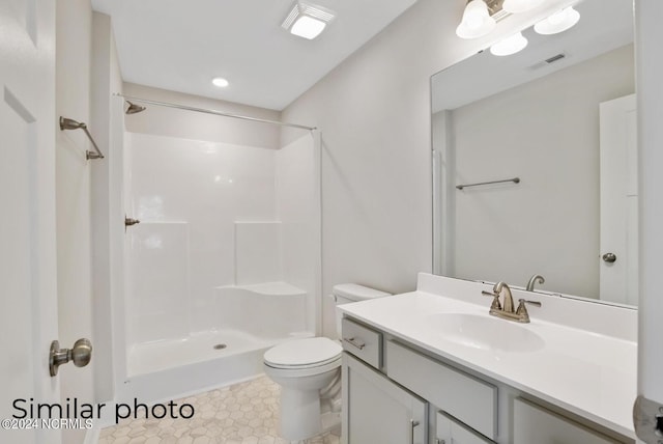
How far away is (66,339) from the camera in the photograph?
48.9 inches

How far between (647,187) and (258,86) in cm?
282

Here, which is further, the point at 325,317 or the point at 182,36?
the point at 325,317

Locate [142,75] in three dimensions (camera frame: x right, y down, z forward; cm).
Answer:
(-153, -119, 253)

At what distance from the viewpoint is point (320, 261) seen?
2604 millimetres

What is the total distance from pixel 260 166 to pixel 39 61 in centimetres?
272

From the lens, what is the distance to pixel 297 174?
2955mm

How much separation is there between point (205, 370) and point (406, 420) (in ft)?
5.70

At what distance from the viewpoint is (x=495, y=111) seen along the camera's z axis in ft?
4.46

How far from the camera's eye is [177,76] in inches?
101

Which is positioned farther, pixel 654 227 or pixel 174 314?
pixel 174 314

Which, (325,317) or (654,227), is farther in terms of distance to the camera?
(325,317)

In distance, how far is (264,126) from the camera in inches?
131

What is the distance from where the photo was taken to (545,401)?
0.70 metres

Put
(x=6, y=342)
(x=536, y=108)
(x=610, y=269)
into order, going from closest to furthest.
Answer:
(x=6, y=342) < (x=610, y=269) < (x=536, y=108)

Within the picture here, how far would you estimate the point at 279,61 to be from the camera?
2.30 meters

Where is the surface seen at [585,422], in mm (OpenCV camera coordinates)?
(523, 412, 643)

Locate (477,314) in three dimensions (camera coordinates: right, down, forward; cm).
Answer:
(57, 36, 123)

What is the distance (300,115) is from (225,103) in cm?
80

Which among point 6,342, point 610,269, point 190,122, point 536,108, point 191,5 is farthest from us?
point 190,122

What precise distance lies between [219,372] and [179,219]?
55.6 inches

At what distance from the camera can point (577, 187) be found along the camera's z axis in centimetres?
109

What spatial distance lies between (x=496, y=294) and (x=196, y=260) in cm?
259
